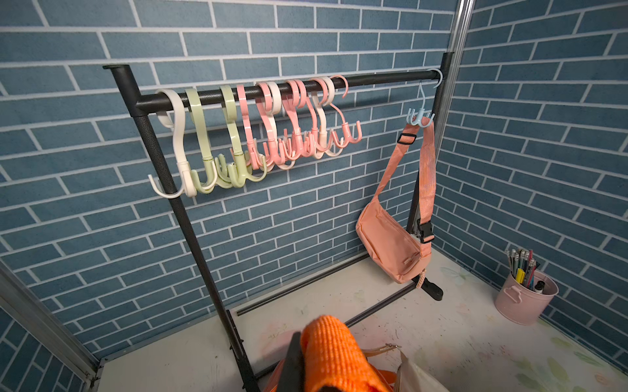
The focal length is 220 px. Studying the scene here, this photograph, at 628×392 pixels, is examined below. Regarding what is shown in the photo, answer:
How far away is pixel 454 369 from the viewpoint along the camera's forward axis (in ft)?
1.739

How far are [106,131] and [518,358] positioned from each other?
1.039m

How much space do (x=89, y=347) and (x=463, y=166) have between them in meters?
1.240

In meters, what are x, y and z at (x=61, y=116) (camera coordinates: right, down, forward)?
(-0.425, -0.153, 0.381)

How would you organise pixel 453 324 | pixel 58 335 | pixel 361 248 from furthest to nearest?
pixel 361 248, pixel 453 324, pixel 58 335

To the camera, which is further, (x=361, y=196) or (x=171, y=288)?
(x=361, y=196)

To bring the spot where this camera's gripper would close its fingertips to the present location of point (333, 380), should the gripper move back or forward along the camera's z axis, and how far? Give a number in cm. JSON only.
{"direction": "back", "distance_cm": 3.4}

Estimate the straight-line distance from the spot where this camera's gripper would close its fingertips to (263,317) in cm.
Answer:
63.4

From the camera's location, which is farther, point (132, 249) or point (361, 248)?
point (361, 248)

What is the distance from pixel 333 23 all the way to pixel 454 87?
49.4 cm

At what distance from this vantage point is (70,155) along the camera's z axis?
0.407m

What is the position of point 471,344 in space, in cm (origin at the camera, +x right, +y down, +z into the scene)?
(43.5, 33.1, 57.9)

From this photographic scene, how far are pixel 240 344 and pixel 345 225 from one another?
48.6 centimetres

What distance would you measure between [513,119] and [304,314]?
2.638ft

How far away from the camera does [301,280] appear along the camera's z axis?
772 mm

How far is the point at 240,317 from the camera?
0.665m

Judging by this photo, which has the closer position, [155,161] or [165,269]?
[155,161]

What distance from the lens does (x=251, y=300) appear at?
2.355 ft

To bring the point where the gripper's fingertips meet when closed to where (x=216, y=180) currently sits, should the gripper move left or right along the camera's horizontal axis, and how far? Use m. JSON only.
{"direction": "left", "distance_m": 0.134}

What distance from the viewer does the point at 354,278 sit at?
0.768 m

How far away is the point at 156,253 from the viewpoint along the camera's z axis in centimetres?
55.0

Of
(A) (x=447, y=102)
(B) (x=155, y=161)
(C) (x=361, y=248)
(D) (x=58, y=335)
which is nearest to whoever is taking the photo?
(B) (x=155, y=161)

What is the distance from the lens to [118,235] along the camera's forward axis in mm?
495

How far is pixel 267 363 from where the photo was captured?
1.828ft

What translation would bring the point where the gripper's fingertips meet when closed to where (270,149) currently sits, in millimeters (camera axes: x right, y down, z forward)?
(-60, -141, 259)

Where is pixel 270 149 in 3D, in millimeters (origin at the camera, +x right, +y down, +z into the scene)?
(-60, -91, 354)

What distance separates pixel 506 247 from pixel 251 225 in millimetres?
823
